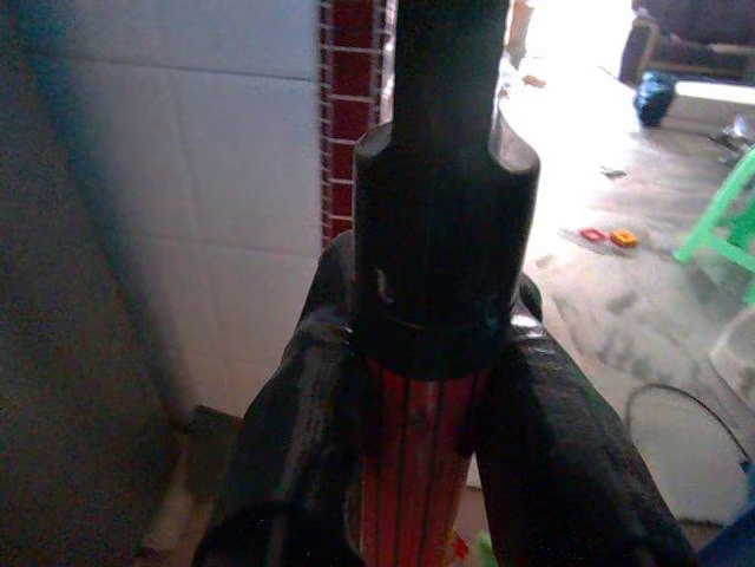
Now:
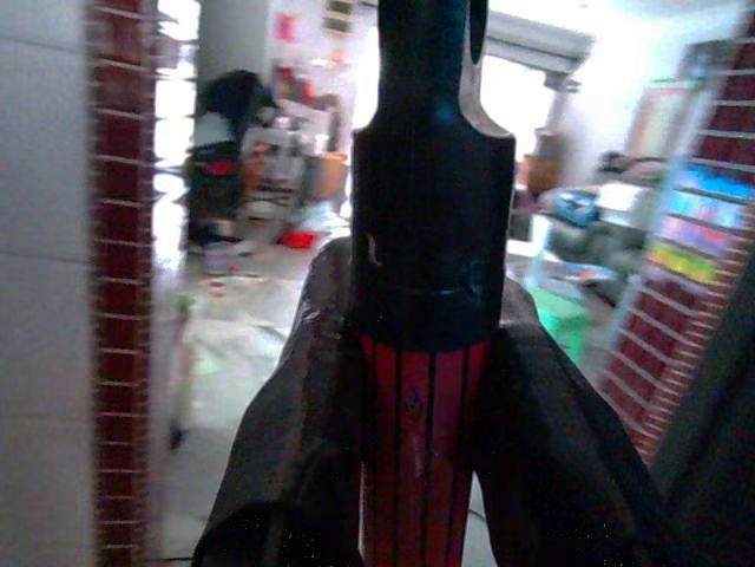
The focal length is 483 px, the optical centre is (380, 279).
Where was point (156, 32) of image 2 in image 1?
out of view
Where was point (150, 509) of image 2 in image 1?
hidden
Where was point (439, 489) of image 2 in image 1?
on the gripper
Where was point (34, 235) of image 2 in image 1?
[258, 43]
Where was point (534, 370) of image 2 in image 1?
on the gripper
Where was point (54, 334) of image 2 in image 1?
[282, 162]
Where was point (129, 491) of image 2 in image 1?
hidden
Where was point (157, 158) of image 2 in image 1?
out of view
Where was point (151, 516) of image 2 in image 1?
hidden
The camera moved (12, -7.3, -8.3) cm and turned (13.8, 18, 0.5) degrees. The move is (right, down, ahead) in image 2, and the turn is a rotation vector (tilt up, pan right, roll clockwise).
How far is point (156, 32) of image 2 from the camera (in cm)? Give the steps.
Same point in image 1: out of view, so can't triangulate
Estimated depth ≈ 50.9 cm
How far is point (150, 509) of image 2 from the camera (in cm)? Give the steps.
Same point in image 1: hidden, so can't triangulate
Estimated depth ≈ 75.0 cm
